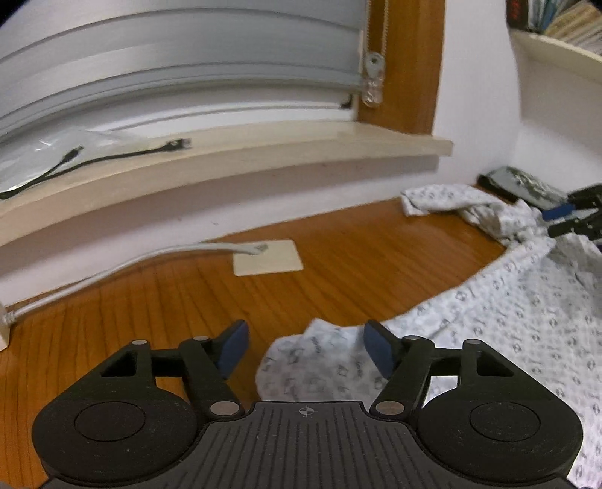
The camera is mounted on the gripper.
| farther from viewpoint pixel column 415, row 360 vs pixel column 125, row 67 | pixel column 125, row 67 |
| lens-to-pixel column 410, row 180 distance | 0.454 metres |
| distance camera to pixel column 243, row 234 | 0.321 metres |
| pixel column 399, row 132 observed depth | 0.385 metres |
